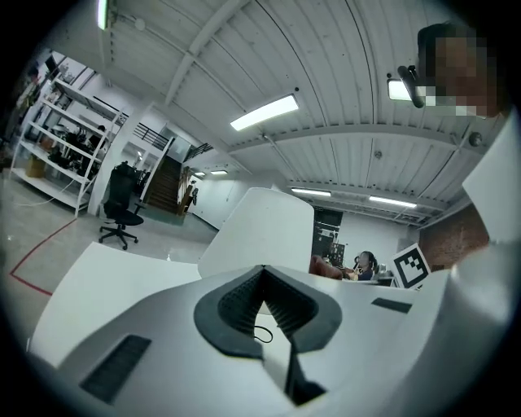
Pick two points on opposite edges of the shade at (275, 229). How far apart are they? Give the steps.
Actual size ≈ 16.3 cm
Edges: (217, 233), (313, 227)
Size in pixels = √((313 - 217)² + (233 - 227)²) = 96 px
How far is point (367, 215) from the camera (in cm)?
352.5
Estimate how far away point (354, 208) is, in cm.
365.9
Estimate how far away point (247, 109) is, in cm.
187.3
